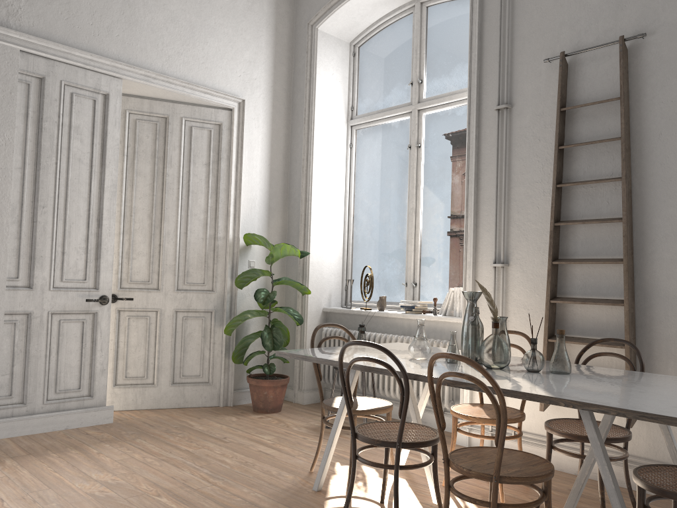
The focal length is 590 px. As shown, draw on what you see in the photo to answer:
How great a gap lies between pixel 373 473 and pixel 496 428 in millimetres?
1622

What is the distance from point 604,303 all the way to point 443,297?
1756mm

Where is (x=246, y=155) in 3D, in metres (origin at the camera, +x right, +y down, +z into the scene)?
(-0.89, -1.01, 5.71)

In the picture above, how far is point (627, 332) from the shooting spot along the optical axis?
3.52 m

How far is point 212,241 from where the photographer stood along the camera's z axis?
5.52 m

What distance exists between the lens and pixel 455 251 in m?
5.16

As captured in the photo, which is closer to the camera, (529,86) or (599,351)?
(599,351)

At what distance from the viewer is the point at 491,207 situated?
14.3ft

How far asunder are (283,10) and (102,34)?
2.03m

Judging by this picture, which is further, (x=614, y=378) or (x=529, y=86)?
(x=529, y=86)

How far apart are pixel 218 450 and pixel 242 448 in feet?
0.57

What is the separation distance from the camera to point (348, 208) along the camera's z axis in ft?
20.0

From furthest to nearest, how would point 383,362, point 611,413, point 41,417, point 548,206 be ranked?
point 41,417
point 548,206
point 383,362
point 611,413

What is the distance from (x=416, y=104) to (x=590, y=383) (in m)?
3.59

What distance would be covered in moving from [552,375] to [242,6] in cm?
461

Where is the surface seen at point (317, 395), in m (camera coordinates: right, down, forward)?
(-0.21, 1.35, 5.81)

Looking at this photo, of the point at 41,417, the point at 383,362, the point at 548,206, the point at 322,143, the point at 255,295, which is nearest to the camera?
the point at 383,362

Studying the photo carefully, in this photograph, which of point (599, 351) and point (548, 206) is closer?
point (599, 351)

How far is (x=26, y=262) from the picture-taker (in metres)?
4.36

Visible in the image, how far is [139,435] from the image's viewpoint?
14.4ft

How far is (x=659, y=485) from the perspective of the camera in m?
2.26

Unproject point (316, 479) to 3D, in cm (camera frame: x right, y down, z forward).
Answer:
(-13, 125, 333)

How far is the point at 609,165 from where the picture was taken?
12.3 ft
